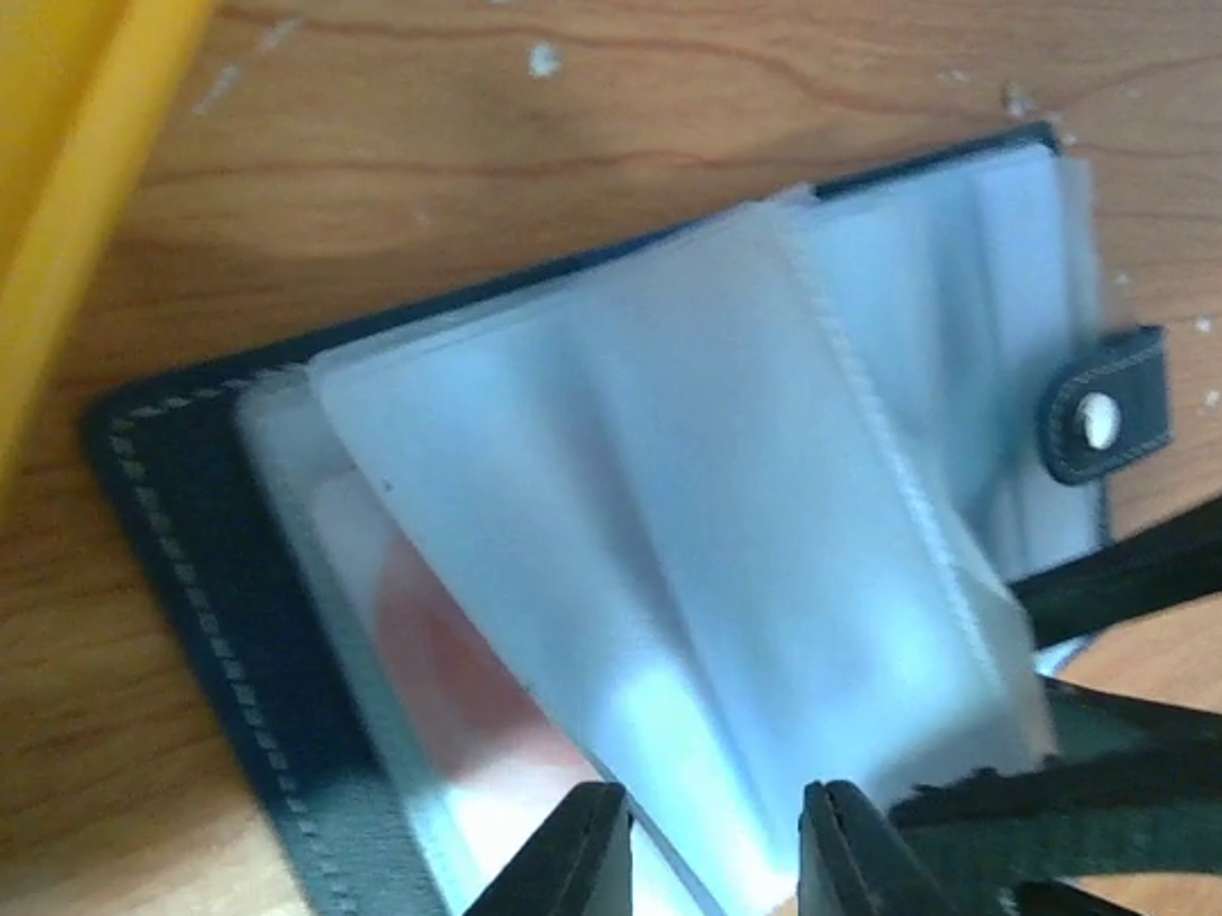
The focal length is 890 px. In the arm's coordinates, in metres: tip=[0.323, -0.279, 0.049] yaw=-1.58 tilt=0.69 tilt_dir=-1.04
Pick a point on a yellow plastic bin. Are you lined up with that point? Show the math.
Yellow plastic bin: pixel (85, 44)
Where the gripper would land, going straight down: (603, 767)
Offset right in the image: about -0.052 m
Offset up in the image: about 0.070 m
Image right, in the arm's axes = (cos(yaw), sin(yaw)) = (cos(-1.58), sin(-1.58)) = (-0.009, -1.000)
Image up, in the arm's axes = (-sin(yaw), cos(yaw)) = (1.000, -0.009)
Move = offset right * image right + offset up * image up = -0.052 * (-0.009, -1.000) + 0.070 * (1.000, -0.009) = (0.070, 0.051) m
Target = tip + move = (0.323, -0.279) + (0.070, 0.051) = (0.393, -0.228) m
Length of the move = sqrt(0.070^2 + 0.051^2) = 0.087 m
Lined up (within 0.02 m)? 0.087 >= 0.02, so no
